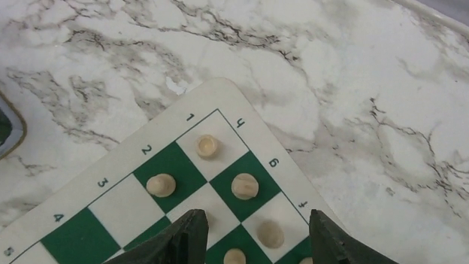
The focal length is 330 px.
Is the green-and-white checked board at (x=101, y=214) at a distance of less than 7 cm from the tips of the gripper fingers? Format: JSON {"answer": false}
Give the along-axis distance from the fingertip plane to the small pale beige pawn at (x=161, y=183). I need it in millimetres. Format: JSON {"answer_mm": 50}
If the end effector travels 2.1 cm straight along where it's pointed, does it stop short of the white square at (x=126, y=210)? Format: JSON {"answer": true}
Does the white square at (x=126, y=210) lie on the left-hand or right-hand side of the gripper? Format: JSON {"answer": "left"}
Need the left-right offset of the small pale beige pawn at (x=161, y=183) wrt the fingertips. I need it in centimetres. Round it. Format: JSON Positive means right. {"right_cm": -6}
